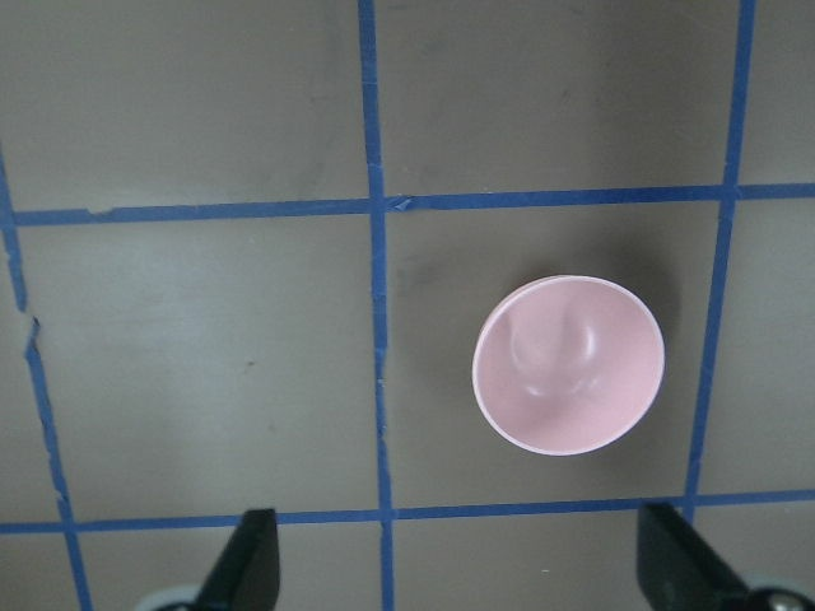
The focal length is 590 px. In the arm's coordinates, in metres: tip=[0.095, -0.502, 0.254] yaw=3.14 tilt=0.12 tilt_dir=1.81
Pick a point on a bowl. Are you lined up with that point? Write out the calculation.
Bowl: pixel (569, 350)
Going straight down, the gripper lands at: (419, 311)
Error right in the image ≈ 0.107 m
Error up in the image ≈ -0.032 m
Image right, in the arm's axes = (cos(yaw), sin(yaw)) = (cos(3.14), sin(3.14)) = (-1.000, 0.002)
Image up, in the arm's axes = (-sin(yaw), cos(yaw)) = (-0.002, -1.000)
Move = error right · image right + error up · image up = 0.107 · (-1.000, 0.002) + (-0.032) · (-0.002, -1.000) = (-0.107, 0.032) m
Target = tip + move = (0.095, -0.502) + (-0.107, 0.032) = (-0.012, -0.470) m
Distance to move = √((-0.107)² + 0.032²) = 0.112 m
Lined up (within 0.02 m)? 0.112 ≥ 0.02, so no
